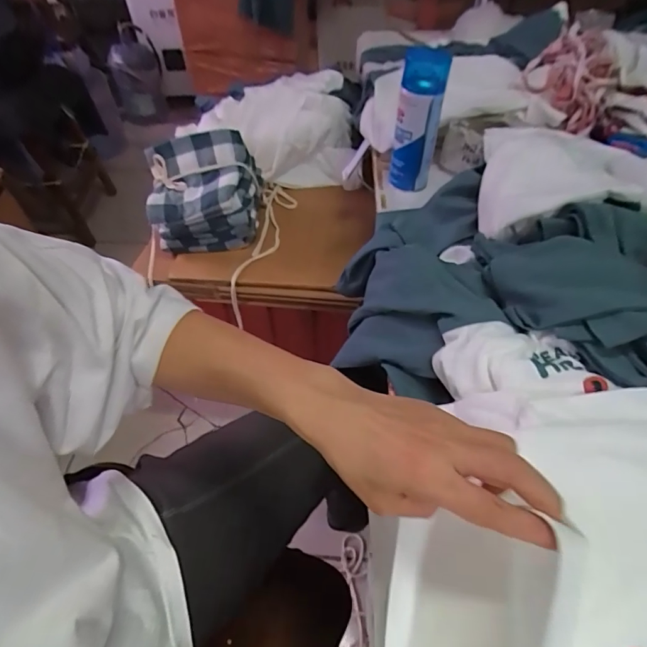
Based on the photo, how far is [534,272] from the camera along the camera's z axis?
0.436 metres

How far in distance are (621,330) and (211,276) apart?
677 millimetres

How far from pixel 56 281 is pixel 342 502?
2.214ft

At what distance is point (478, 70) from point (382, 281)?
53.7 centimetres

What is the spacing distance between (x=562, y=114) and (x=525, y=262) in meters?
0.403

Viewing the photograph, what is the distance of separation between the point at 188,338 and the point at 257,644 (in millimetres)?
340

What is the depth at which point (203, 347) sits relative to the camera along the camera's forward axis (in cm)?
33.2

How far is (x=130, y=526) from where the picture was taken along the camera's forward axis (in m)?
0.402

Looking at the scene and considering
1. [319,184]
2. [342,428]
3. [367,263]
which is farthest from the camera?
[319,184]

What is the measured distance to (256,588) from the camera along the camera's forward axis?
0.463 m

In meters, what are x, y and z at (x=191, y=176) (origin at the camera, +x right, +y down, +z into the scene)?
(-0.258, -0.286, 0.846)

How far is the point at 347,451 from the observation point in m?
0.273

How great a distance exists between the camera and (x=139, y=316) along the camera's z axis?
33.1 centimetres

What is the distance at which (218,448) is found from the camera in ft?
1.610

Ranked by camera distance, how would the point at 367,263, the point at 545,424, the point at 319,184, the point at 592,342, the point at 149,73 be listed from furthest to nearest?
1. the point at 149,73
2. the point at 319,184
3. the point at 367,263
4. the point at 592,342
5. the point at 545,424

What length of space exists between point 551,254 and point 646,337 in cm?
11.2

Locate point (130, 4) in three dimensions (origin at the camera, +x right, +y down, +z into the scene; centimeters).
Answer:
(-91.0, -150.5, 204.6)

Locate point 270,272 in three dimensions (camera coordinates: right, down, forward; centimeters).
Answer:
(-10.6, -10.1, 87.0)

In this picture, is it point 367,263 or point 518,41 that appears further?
point 518,41

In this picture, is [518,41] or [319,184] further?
[319,184]

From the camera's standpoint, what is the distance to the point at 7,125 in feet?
4.643

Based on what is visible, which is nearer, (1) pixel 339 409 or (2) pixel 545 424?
(1) pixel 339 409

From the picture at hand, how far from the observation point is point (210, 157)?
2.791 ft
